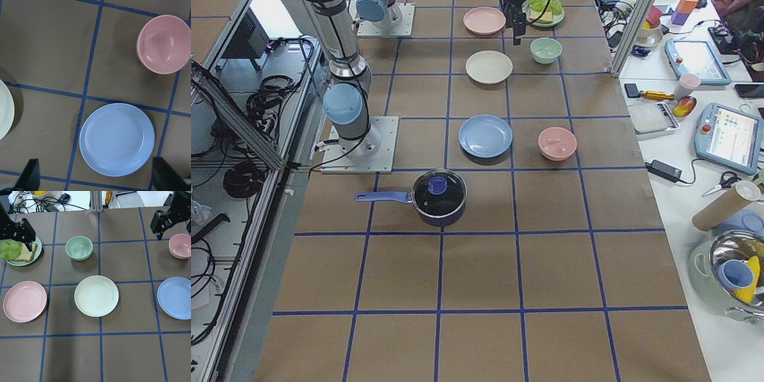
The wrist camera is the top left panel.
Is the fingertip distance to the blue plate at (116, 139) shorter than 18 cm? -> no
